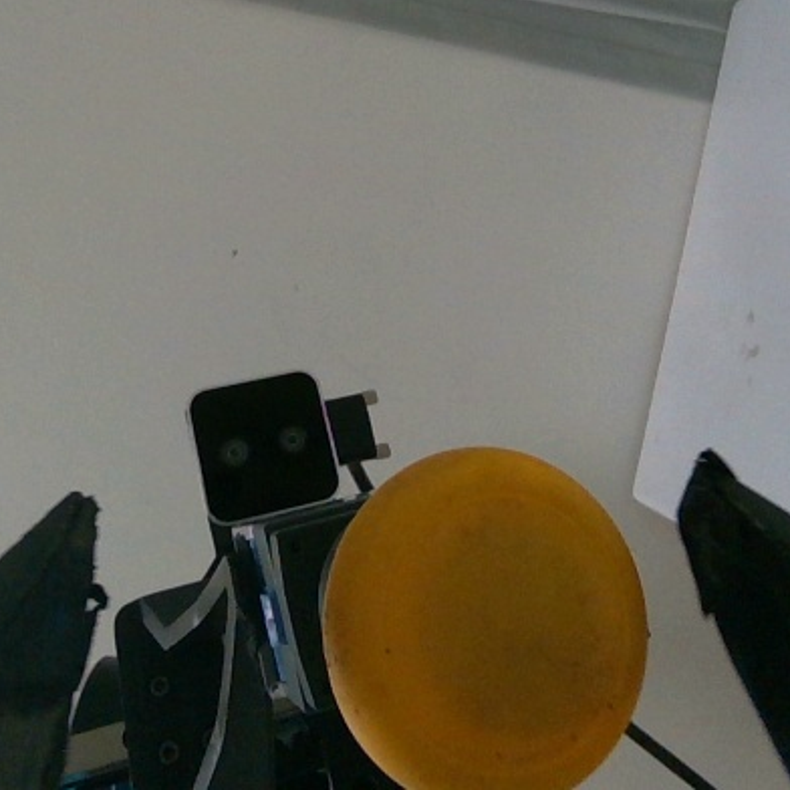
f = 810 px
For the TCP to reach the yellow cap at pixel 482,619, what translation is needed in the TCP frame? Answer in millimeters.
right: 13 mm, down: 3 mm, back: 16 mm
